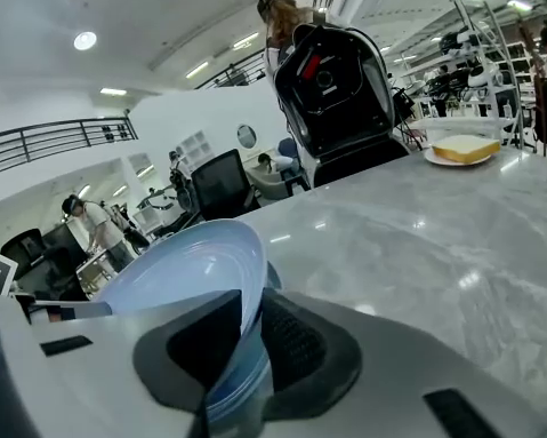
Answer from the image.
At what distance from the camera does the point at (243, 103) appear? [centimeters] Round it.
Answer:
approximately 335 cm
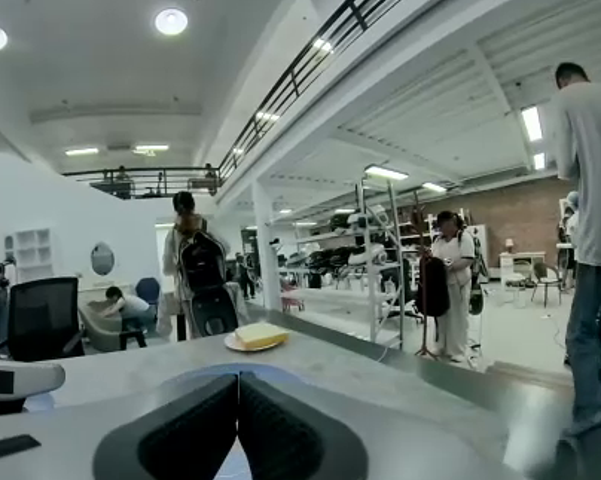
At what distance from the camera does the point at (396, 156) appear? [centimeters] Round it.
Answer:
approximately 381 cm
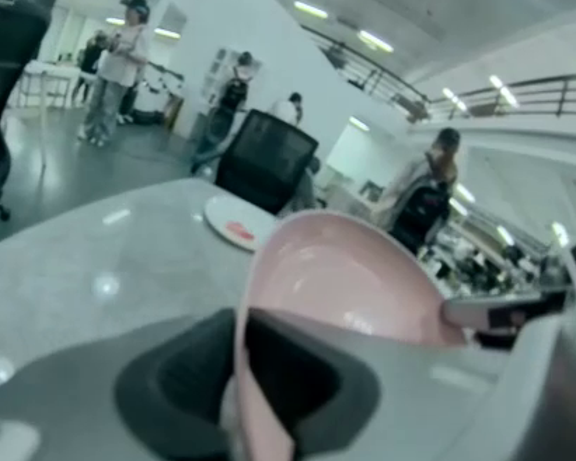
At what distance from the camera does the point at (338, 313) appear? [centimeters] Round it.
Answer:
approximately 17 cm
